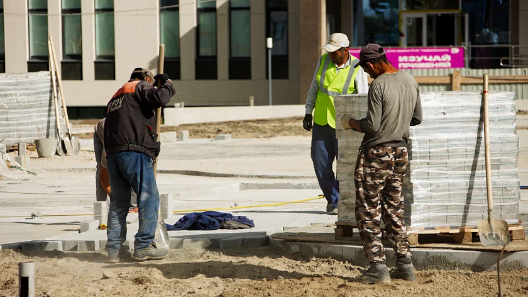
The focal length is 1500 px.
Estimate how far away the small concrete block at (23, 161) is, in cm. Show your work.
Edge pixels: (14, 159), (30, 160)
Real size ≈ 34.1 cm
Apparent size = √((30 − 14)² + (160 − 159)²) = 16 px
Depth = focal length × real size / apparent size = 1500 × 34.1 / 16 = 3196.9 cm
